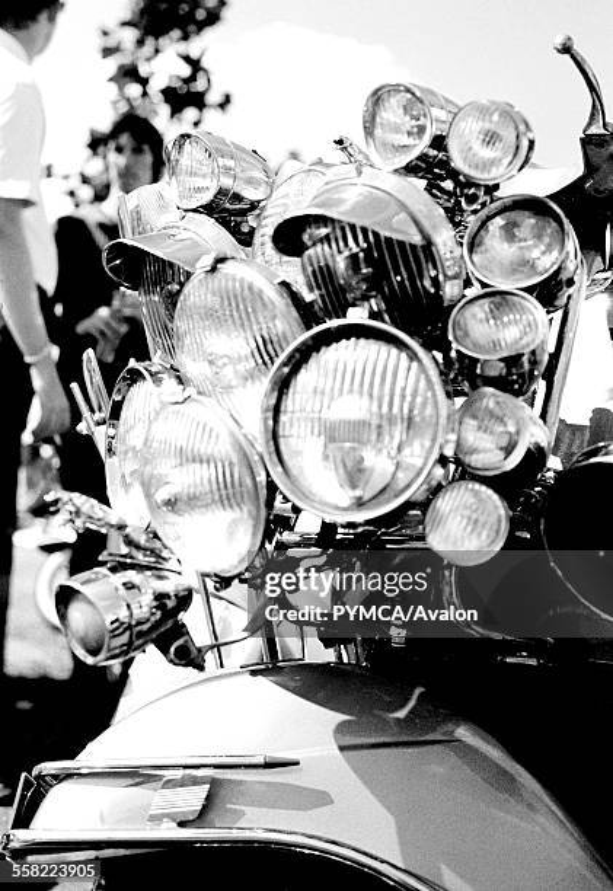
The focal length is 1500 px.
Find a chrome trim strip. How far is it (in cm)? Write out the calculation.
Pixel: (163, 766)
Opposite edges: (32, 772), (297, 760)
Size in pixels = sqrt((297 - 32)^2 + (772 - 760)^2) = 265 px
Actual size: about 22.1 cm
Depth = focal length * actual size / size in pixels = 1500 * 22.1 / 265 = 125.1 cm
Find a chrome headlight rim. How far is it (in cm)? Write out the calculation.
Pixel: (286, 376)
Opposite edges: (338, 523), (357, 321)
Size in pixels = sqrt((357 - 338)^2 + (523 - 321)^2) = 203 px
Actual size: about 16.5 cm
Depth = focal length * actual size / size in pixels = 1500 * 16.5 / 203 = 121.9 cm
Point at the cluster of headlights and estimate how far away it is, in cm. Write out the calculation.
Pixel: (347, 364)
Opposite edges: (124, 513), (530, 150)
Size in pixels = sqrt((530 - 124)^2 + (513 - 150)^2) = 545 px
Actual size: about 45.6 cm
Depth = focal length * actual size / size in pixels = 1500 * 45.6 / 545 = 125.5 cm
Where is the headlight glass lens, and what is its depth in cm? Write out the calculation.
Pixel: (353, 420)
Opposite edges: (325, 517), (380, 325)
Size in pixels = sqrt((380 - 325)^2 + (517 - 325)^2) = 200 px
Actual size: about 16.1 cm
Depth = focal length * actual size / size in pixels = 1500 * 16.1 / 200 = 120.8 cm
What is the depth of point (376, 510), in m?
1.197
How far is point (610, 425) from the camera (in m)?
1.570
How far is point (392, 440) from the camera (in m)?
1.192
